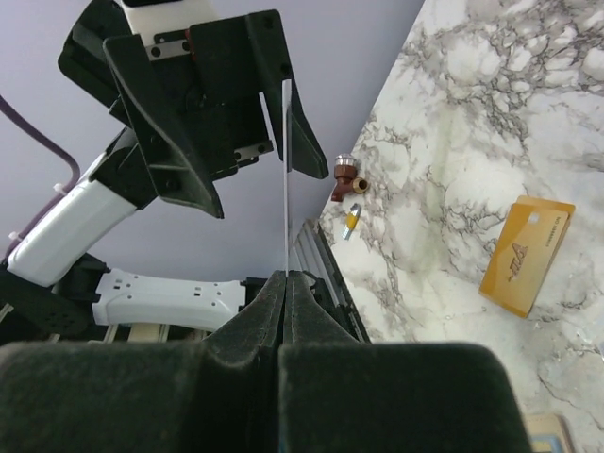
The camera's distance to the small brass fitting located at (344,178) comes out to 642 mm.
From the look of it, the gold card located at (526,256) is 307 mm from the camera.
The image puts the spot at pixel (562,241) at a depth of 284 mm.
In terms of distance to the camera, between the spot at pixel (212,301) and the spot at pixel (320,425) the larger belongs to the spot at pixel (212,301).
The spot at pixel (31,316) appears at a camera distance of 446 mm.
